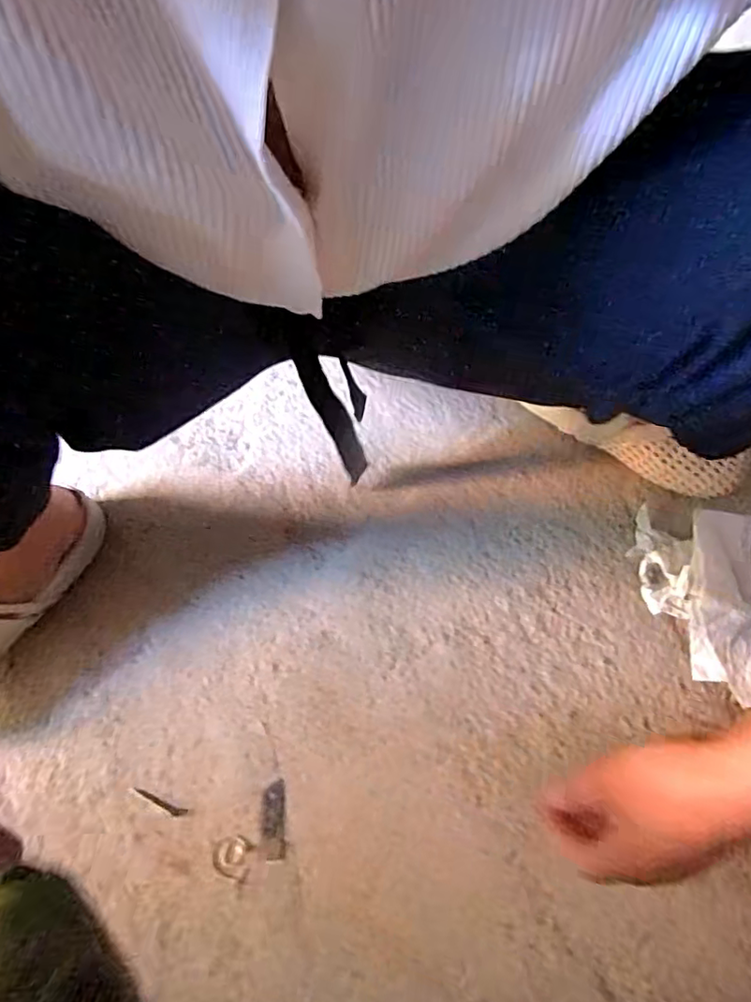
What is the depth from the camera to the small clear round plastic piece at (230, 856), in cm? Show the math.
Edge pixels: (238, 835), (238, 883)
Real size across the line of sight ≈ 3.7 cm
Size in pixels = 883 - 835 = 48 px
Focal length ≈ 580 px
Distance from the camera = focal length · real size / size in pixels = 580 · 3.7 / 48 = 44.7 cm
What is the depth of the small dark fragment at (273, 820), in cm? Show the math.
Edge pixels: (273, 781), (272, 861)
Real size across the line of sight ≈ 6.3 cm
Size in pixels = √((273 - 272)² + (861 - 781)²) = 80 px
Distance from the camera = focal length · real size / size in pixels = 580 · 6.3 / 80 = 45.7 cm
